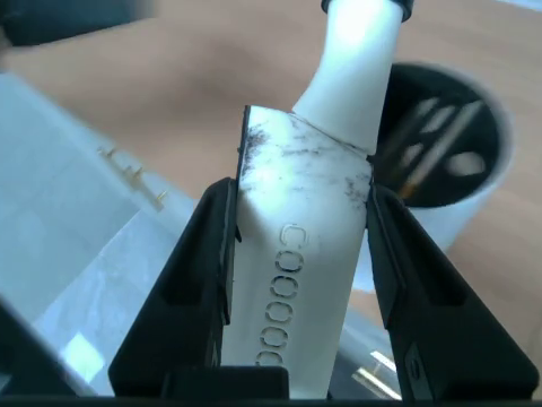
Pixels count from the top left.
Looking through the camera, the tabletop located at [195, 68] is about 64.8 centimetres away.
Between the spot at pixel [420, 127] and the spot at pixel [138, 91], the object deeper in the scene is the spot at pixel [138, 91].
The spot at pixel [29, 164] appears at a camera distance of 97.5 centimetres.
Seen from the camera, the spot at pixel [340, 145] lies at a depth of 13.3 centimetres.
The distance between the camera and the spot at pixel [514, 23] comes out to 58.2 centimetres.
